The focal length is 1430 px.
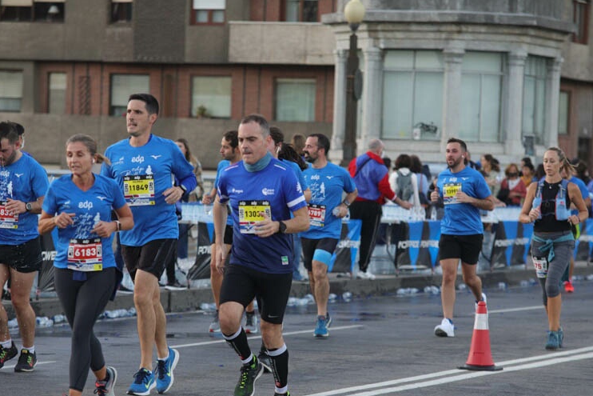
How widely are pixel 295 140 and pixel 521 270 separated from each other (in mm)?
9952

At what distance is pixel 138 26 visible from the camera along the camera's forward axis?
45967 millimetres

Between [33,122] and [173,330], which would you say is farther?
[33,122]

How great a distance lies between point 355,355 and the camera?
12712 mm

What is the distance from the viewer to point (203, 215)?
18655 mm

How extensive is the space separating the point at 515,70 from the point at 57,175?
46.6 ft

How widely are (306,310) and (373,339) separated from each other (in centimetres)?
377

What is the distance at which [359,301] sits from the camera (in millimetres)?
19656

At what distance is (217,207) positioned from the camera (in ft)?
31.9

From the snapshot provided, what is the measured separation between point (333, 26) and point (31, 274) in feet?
71.9

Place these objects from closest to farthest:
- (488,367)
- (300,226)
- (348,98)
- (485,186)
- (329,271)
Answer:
(300,226) < (488,367) < (485,186) < (329,271) < (348,98)

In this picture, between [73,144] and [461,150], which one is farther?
[461,150]

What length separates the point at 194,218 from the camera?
1873cm

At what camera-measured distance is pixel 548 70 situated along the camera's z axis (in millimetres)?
33340

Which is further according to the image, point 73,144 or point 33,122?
point 33,122

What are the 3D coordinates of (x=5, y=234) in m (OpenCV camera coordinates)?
(-2.27, 0.29, 11.07)

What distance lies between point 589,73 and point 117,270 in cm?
4134

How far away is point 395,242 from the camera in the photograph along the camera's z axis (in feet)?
73.3

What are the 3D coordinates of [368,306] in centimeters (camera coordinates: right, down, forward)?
(95, 142, 1875)

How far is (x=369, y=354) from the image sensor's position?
42.2ft

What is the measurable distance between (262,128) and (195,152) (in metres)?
36.8

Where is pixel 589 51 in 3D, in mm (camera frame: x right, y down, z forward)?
(10012, -4998, 48923)

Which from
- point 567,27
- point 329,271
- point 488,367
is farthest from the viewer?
point 567,27
